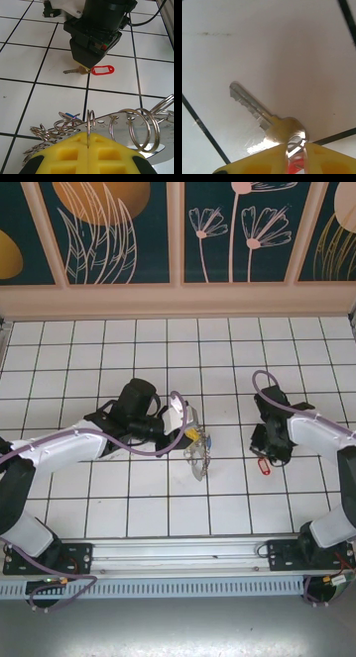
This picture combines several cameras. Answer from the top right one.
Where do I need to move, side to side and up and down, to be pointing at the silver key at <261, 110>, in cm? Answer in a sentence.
Aiming the tool tip at the silver key at <261, 110> without moving forward requires 1.9cm to the left and 1.7cm up.

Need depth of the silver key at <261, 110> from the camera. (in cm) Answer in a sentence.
Looking through the camera, the silver key at <261, 110> is about 9.8cm away.

